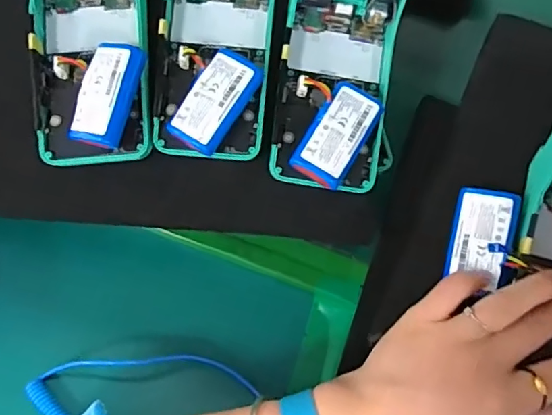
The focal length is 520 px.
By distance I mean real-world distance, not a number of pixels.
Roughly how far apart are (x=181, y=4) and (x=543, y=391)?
0.34 meters

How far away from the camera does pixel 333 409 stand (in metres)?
0.30

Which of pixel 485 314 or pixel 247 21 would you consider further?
pixel 247 21

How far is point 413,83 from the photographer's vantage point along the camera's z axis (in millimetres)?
467

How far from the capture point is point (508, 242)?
1.033 feet

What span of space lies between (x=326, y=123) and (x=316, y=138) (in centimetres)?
1.2

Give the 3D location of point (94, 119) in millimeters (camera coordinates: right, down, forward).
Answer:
(-119, -57, 340)

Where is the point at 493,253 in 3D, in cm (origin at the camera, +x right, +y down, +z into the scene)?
(13.1, 2.7, 31.4)

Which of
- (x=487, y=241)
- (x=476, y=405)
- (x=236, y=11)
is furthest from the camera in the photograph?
(x=236, y=11)

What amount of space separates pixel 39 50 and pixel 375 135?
24.0 centimetres

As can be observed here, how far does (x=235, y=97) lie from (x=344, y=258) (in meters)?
0.15

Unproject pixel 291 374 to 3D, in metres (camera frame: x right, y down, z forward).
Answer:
(0.011, 0.124, 0.387)

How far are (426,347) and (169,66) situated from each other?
0.25 metres

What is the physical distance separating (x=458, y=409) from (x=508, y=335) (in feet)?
0.16

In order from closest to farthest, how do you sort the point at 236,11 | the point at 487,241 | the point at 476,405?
1. the point at 476,405
2. the point at 487,241
3. the point at 236,11

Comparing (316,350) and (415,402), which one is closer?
(415,402)

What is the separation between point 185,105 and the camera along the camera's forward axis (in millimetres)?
339

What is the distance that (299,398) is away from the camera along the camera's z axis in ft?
1.03

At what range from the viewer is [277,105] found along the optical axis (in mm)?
360

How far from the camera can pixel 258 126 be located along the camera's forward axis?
355 mm

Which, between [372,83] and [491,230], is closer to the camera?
[491,230]

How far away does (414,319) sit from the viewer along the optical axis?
0.31m

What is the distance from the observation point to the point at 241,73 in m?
0.34
